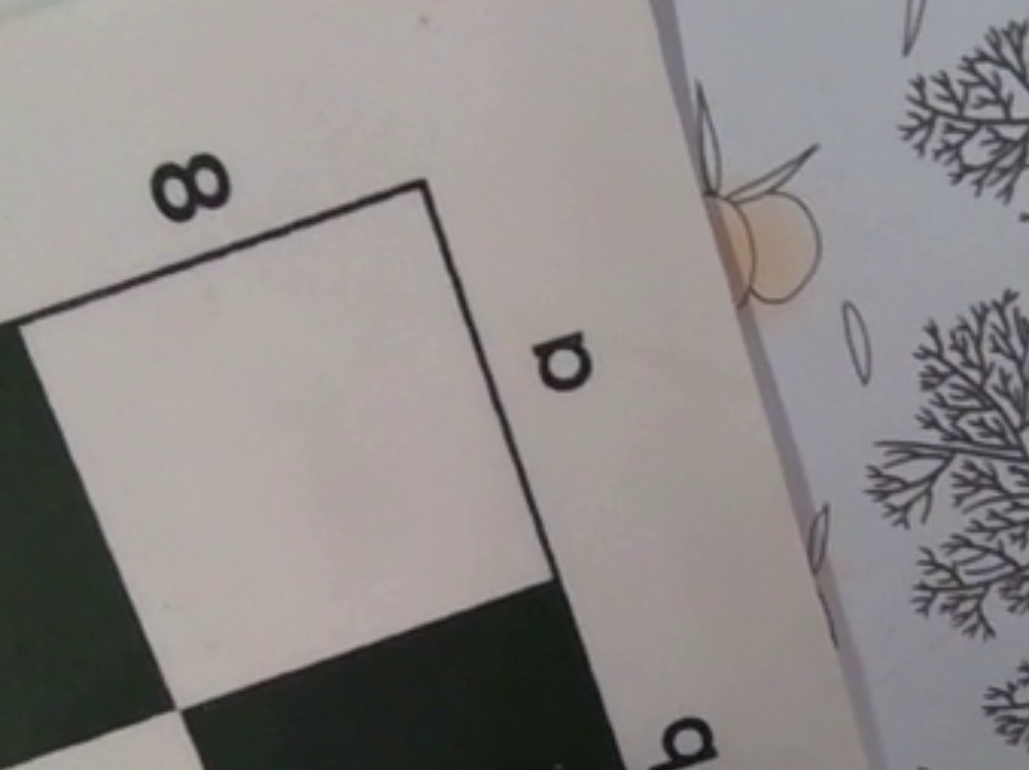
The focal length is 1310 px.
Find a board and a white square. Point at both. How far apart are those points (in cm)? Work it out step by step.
Board: pixel (7, 500), depth ≈ 11.4 cm
White square: pixel (266, 388), depth ≈ 11.4 cm
Difference across the image ≈ 2.5 cm
Depth difference = 11.4 - 11.4 = 0.0 cm
Distance = √(difference across the image² + depth difference²) = √(2.5² + 0.0²) = 2.5 cm
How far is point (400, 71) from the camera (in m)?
0.110
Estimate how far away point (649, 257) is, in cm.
11.5
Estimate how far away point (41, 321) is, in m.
0.112
